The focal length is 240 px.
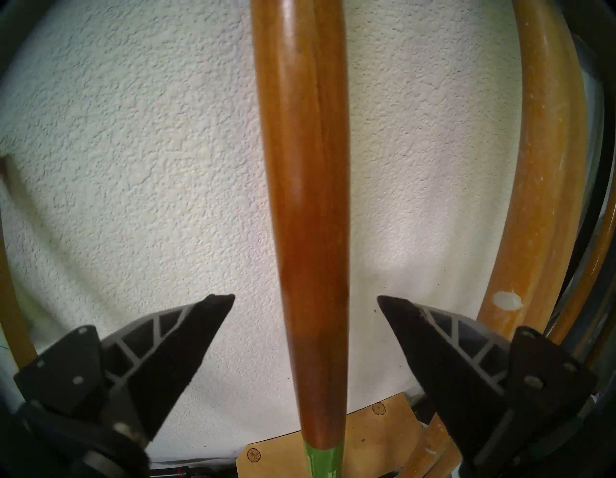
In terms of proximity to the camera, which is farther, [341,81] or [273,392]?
[273,392]

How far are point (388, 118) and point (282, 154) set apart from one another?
112mm

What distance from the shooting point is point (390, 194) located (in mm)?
179

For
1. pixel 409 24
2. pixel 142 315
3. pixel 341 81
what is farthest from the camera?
pixel 142 315

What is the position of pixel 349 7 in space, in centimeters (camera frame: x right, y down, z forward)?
(2.4, -12.4, 10.5)

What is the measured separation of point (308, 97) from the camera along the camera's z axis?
6.1 centimetres

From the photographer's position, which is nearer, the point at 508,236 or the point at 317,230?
the point at 317,230

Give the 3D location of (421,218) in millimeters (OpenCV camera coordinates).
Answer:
(102, -17, 203)

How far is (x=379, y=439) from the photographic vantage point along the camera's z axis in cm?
40.7

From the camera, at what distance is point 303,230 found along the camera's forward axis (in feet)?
0.249

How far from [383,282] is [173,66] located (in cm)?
23.6

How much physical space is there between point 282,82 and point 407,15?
124 millimetres

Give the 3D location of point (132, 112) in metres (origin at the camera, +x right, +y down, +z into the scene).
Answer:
(-0.089, -0.064, 0.104)

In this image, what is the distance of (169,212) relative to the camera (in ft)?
0.450

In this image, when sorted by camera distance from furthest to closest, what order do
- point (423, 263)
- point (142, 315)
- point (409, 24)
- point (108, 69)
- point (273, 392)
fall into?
point (273, 392) > point (423, 263) > point (142, 315) > point (409, 24) > point (108, 69)

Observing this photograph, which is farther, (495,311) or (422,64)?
(422,64)

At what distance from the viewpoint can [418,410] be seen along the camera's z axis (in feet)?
1.720

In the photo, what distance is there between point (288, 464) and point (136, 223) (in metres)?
0.509

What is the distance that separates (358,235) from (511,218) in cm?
10.9

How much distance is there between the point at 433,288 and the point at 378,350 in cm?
11.9

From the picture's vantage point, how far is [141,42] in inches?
3.46

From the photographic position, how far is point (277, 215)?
0.255ft

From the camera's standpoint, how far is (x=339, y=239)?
79 millimetres
